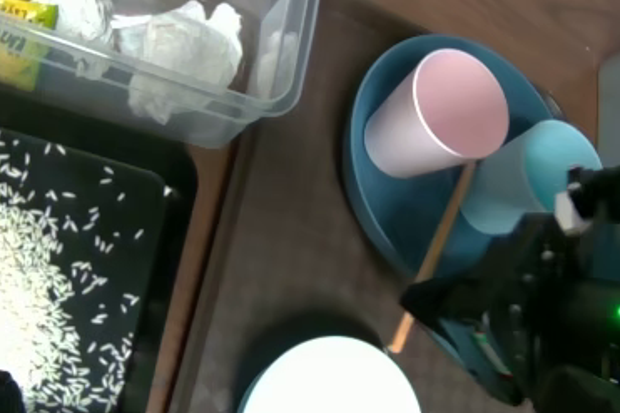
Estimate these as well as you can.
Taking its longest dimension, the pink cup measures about 9.7 centimeters.
